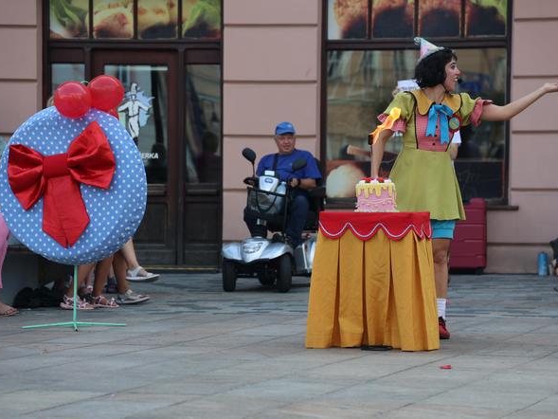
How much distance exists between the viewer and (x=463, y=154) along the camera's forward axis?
24.6 meters

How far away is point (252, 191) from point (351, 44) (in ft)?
14.2

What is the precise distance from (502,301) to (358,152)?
2.36 m

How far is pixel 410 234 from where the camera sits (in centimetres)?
1293

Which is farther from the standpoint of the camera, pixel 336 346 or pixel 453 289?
pixel 453 289

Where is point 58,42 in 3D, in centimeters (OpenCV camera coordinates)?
(-261, -198, 2512)

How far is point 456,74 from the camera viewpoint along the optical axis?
14154mm

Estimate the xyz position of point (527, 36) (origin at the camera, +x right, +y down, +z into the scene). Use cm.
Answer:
(281, -195, 2400)

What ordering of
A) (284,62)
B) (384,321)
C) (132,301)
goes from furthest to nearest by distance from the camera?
(284,62) > (132,301) > (384,321)

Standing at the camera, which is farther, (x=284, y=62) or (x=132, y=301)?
(x=284, y=62)

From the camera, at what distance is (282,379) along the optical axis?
1081 centimetres

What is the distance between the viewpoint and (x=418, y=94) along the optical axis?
14.1 metres

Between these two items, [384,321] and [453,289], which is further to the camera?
[453,289]

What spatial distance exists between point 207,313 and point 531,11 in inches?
329

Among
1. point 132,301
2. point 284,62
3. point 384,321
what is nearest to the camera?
point 384,321

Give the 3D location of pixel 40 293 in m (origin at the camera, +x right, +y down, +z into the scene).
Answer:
(-2.04, 0.72, 18.12)

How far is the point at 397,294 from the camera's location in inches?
507

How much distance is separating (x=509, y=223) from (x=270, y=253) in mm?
4667

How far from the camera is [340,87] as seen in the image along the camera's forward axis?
2485 cm

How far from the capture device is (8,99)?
2470 cm

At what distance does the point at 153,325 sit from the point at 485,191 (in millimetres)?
9737

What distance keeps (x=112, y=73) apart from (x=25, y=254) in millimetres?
7567

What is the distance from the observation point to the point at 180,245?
2516 cm
